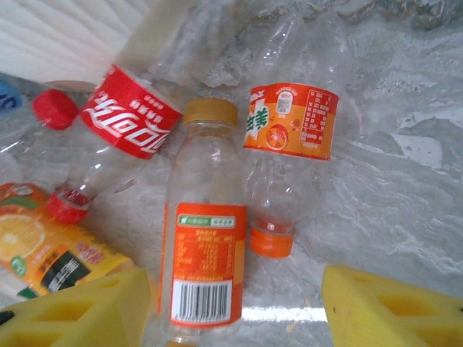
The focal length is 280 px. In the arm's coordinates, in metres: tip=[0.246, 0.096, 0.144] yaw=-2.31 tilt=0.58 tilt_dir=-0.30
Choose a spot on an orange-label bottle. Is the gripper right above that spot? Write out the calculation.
Orange-label bottle: at (205, 252)
Spot straight below the gripper: (273, 237)
Error right in the image ≈ -0.039 m
Error up in the image ≈ -0.007 m
Image right, in the arm's axes = (cos(yaw), sin(yaw)) = (cos(-2.31), sin(-2.31)) = (-0.674, -0.739)
Image up, in the arm's axes = (-sin(yaw), cos(yaw)) = (0.739, -0.674)
Move = error right · image right + error up · image up = -0.039 · (-0.674, -0.739) + (-0.007) · (0.739, -0.674) = (0.021, 0.034) m
New position = tip + move = (0.246, 0.096) + (0.021, 0.034) = (0.267, 0.130) m
Distance to move = √(0.021² + 0.034²) = 0.040 m
Lined up (within 0.02 m)? 0.040 ≥ 0.02, so no
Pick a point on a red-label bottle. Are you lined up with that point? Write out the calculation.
Red-label bottle: at (130, 119)
Spot straight below the gripper: (273, 237)
Error right in the image ≈ -0.090 m
Error up in the image ≈ 0.080 m
Image right, in the arm's axes = (cos(yaw), sin(yaw)) = (cos(-2.31), sin(-2.31)) = (-0.674, -0.739)
Image up, in the arm's axes = (-sin(yaw), cos(yaw)) = (0.739, -0.674)
Move = error right · image right + error up · image up = -0.090 · (-0.674, -0.739) + 0.080 · (0.739, -0.674) = (0.120, 0.013) m
New position = tip + move = (0.246, 0.096) + (0.120, 0.013) = (0.366, 0.109) m
Distance to move = √(0.120² + 0.013²) = 0.121 m
Lined up (within 0.02 m)? 0.121 ≥ 0.02, so no
